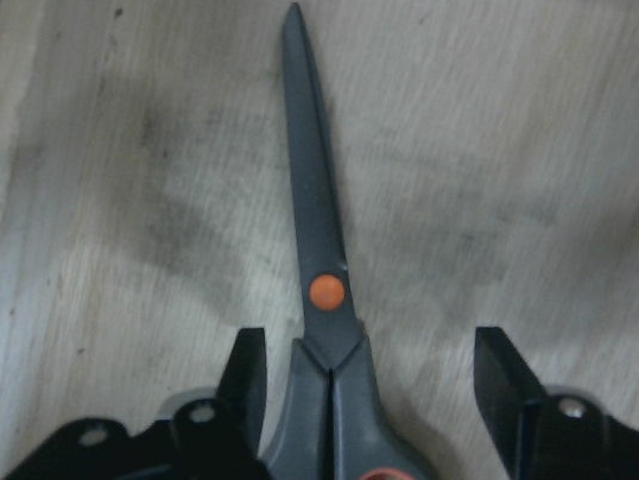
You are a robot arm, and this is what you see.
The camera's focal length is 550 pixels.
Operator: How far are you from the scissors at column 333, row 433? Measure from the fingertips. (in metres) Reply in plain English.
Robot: 0.017 metres, roughly.
